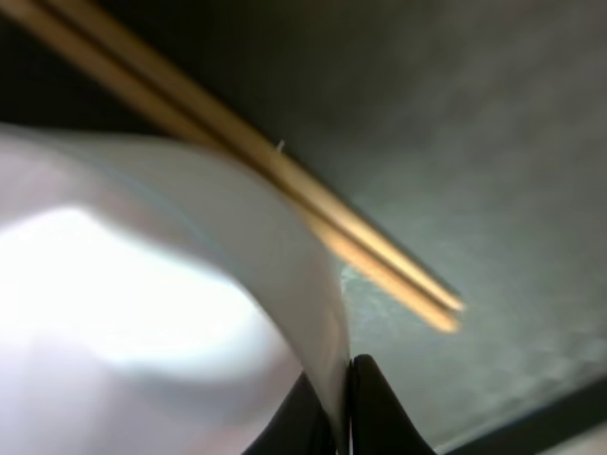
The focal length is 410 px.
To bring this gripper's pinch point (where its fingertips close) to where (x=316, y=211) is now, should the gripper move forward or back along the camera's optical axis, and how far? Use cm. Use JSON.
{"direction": "forward", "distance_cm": 5.1}

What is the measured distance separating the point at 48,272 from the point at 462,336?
0.498 feet

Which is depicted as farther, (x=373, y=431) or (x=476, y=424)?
(x=476, y=424)

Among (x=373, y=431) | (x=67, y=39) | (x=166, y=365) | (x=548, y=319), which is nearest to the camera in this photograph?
(x=373, y=431)

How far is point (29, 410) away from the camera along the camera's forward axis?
0.133 meters

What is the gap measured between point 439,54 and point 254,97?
62mm

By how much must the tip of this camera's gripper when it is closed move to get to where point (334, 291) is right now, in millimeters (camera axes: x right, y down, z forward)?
(3, -10, 58)

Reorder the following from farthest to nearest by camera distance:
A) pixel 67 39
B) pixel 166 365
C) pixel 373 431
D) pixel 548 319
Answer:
pixel 548 319 → pixel 166 365 → pixel 67 39 → pixel 373 431

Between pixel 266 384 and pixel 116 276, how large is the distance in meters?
0.060

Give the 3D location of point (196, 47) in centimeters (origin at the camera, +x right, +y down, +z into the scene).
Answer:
(-3.2, -5.5, 12.8)

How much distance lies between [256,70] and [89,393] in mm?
118

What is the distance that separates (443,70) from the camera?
5.19 inches

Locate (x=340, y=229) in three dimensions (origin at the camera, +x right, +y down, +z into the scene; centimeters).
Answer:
(1.4, 0.1, 14.8)

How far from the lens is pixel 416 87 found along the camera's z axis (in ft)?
0.438

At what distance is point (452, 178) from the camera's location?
14.4 cm

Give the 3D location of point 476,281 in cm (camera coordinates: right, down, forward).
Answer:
(6.9, 2.1, 15.8)

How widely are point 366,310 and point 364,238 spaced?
30 mm

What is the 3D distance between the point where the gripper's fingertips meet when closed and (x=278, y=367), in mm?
44

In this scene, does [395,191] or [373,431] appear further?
[395,191]

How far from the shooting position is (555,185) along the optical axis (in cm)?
14.6

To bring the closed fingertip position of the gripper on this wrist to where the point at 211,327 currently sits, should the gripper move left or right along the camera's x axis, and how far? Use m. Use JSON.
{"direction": "left", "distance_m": 0.039}

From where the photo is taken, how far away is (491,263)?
15.6 centimetres

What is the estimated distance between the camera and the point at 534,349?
17.0cm

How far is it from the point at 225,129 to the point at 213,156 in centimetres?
1.0

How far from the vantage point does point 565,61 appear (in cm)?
13.2

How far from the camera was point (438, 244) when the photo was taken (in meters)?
0.152

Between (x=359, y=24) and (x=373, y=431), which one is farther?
(x=359, y=24)
